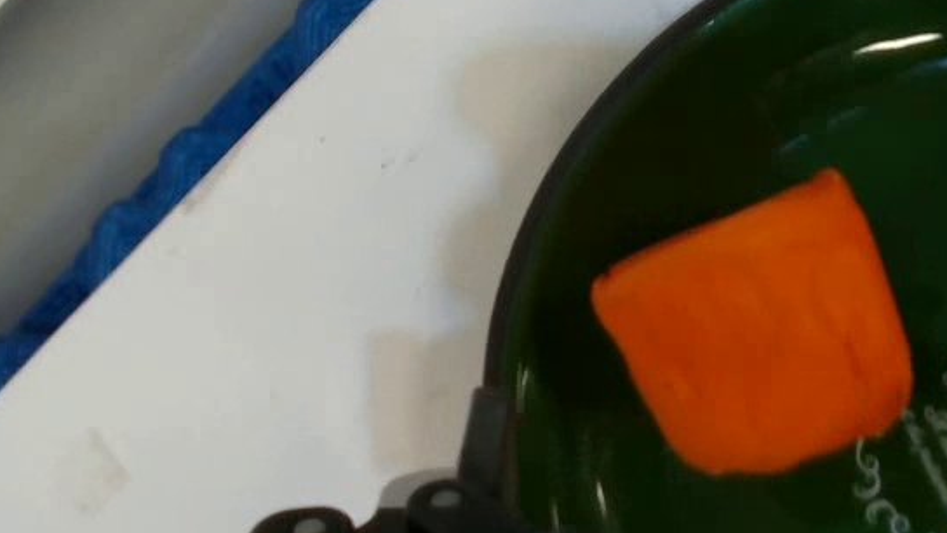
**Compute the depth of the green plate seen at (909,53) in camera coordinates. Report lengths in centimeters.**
24.5 cm

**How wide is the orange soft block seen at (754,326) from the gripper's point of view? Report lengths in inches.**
2.1 in

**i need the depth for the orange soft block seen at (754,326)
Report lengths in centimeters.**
20.2 cm

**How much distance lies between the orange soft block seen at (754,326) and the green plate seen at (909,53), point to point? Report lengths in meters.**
0.086 m

